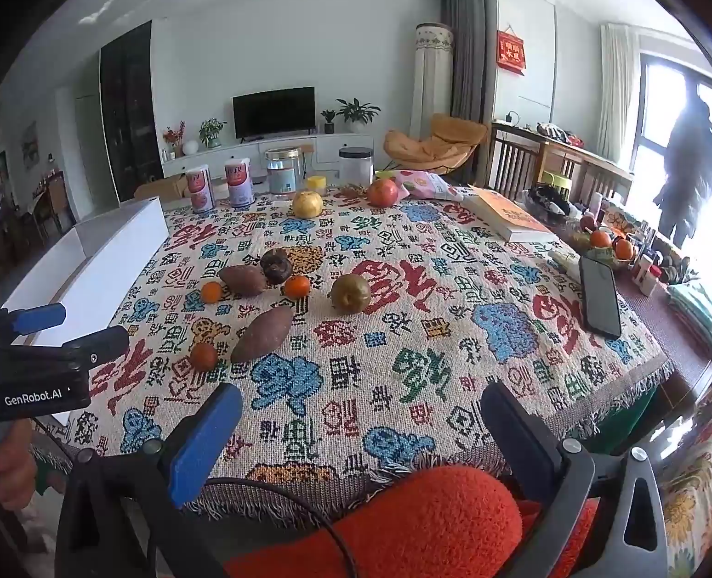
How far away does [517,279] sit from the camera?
40.5 cm

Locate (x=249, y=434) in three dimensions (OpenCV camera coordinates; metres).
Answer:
(-0.095, 0.128, 0.214)

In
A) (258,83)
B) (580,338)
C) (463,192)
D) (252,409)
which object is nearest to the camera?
(252,409)

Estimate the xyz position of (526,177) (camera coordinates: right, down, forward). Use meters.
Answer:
(1.312, -0.880, 1.786)

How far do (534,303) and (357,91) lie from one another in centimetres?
296.7

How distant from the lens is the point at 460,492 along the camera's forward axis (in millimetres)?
143

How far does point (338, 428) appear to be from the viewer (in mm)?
226

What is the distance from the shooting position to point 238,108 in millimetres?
2346

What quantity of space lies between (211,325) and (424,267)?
1.033 feet

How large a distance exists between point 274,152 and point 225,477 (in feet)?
2.16

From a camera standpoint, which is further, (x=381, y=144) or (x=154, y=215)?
(x=381, y=144)

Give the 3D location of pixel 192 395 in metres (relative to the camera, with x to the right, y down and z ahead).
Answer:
(-0.169, 0.108, 0.242)

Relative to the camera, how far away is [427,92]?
7.479 ft

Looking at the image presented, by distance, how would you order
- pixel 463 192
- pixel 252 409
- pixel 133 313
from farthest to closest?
pixel 463 192 > pixel 133 313 > pixel 252 409

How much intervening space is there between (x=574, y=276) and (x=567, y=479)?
1.644 feet

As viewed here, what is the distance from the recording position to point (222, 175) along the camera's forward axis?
263.9 cm

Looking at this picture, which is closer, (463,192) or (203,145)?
(463,192)

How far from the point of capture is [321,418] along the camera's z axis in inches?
9.17

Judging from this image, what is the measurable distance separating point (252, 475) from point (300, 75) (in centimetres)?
318.9

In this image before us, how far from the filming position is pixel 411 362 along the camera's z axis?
28.2 centimetres

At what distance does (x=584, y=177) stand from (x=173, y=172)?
4626 mm

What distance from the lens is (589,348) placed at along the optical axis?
0.921ft

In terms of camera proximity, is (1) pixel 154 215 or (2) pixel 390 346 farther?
(1) pixel 154 215
